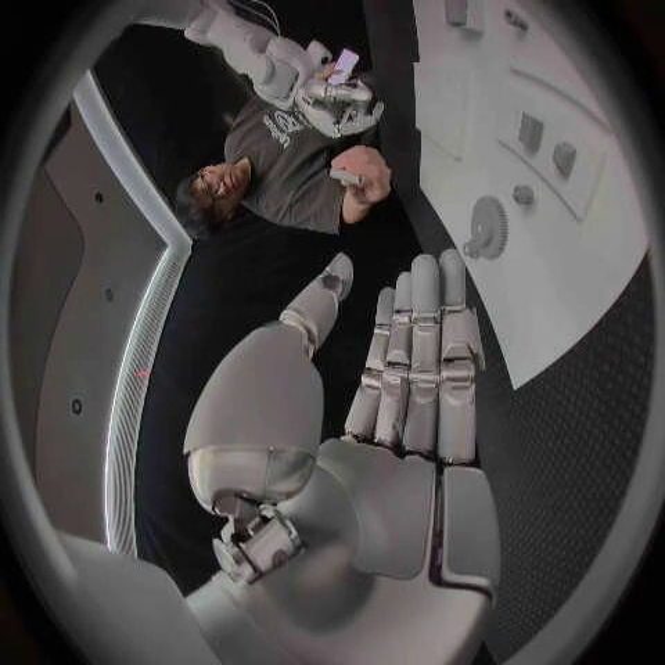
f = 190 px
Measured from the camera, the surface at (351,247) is 66.4 centimeters away.
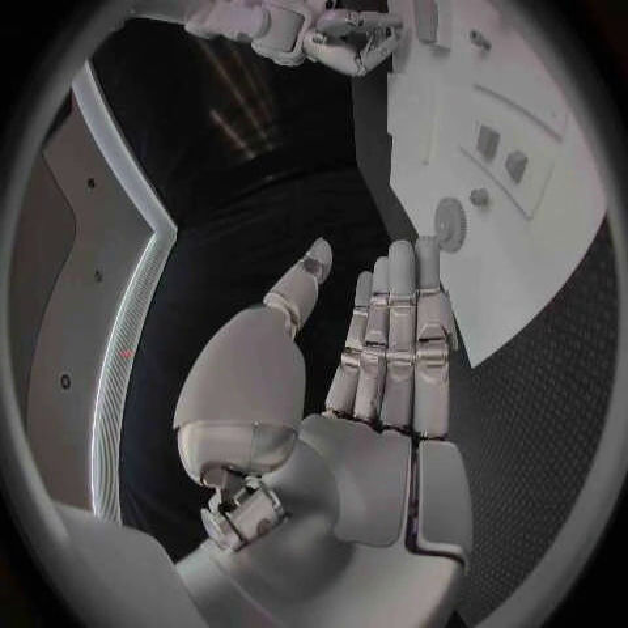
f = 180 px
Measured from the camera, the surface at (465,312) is 17.5 centimeters away.
